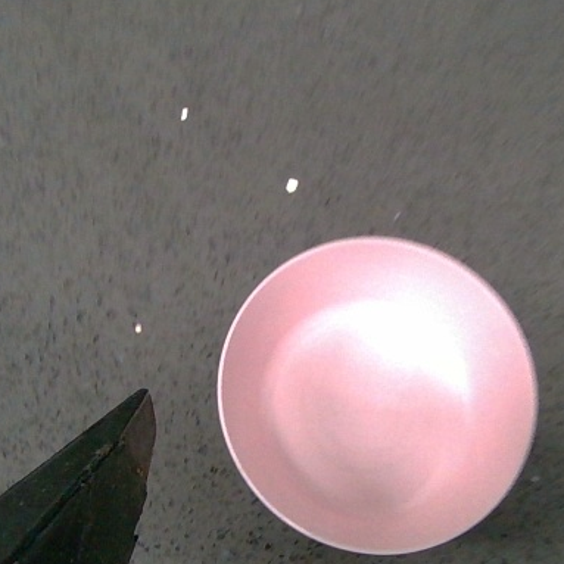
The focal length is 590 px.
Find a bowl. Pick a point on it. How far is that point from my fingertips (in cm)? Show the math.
Where the fingertips would meet: pixel (382, 405), depth ≈ 10.0 cm
Bowl: pixel (380, 395), depth ≈ 26.2 cm
Forward = object depth - fingertip depth = 26.2 - 10.0 = 16.2 cm
Right of the fingertips ≈ 1.2 cm
Down from the fingertips ≈ 3.2 cm
Straight-line distance = sqrt(forward^2 + right^2 + down^2) = sqrt(16.2^2 + 1.2^2 + 3.2^2) = 16.6 cm
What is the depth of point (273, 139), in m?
0.319
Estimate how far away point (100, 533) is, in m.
0.081
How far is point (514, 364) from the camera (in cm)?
23.7
